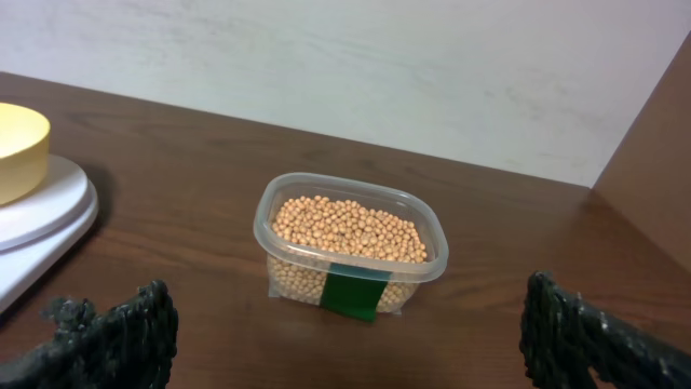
Say the pale-yellow bowl at (25, 124) is blown rightward. Does it drift toward the middle or the edge of the image? Answer: The middle
A person stands in front of the camera, facing it. Which of their hands, right or left, is farther from the white scale at (46, 219)? Answer: Left
